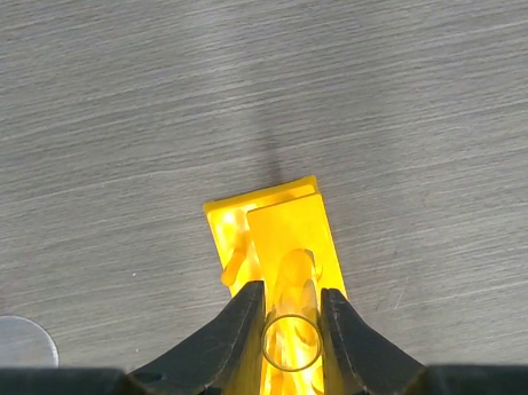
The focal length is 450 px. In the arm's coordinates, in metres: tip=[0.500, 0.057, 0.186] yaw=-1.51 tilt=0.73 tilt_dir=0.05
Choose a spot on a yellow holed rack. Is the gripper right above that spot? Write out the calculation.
Yellow holed rack: pixel (273, 238)
Where the gripper would land: (291, 297)
Error right in the picture ≈ -0.009 m
Error up in the picture ≈ 0.010 m
Picture right, in the arm's axes = (cos(yaw), sin(yaw)) = (cos(-1.51), sin(-1.51)) = (0.061, -0.998)
Picture up, in the arm's axes = (-sin(yaw), cos(yaw)) = (0.998, 0.061)
Move = error right × picture right + error up × picture up = -0.009 × (0.061, -0.998) + 0.010 × (0.998, 0.061) = (0.009, 0.010) m
New position = tip + move = (0.500, 0.057) + (0.009, 0.010) = (0.509, 0.067) m
Length of the move = √(0.009² + 0.010²) = 0.013 m
Lined up (within 0.02 m)? 0.013 < 0.02, so yes
